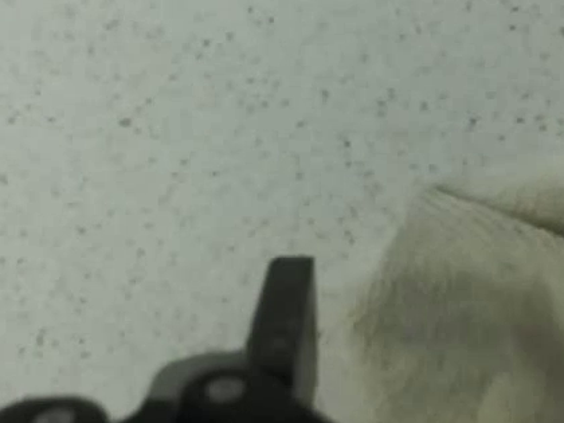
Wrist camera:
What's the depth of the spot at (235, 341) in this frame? ~9.7 inches
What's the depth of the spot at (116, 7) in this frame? ~9.1 inches
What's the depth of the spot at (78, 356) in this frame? ~9.9 inches
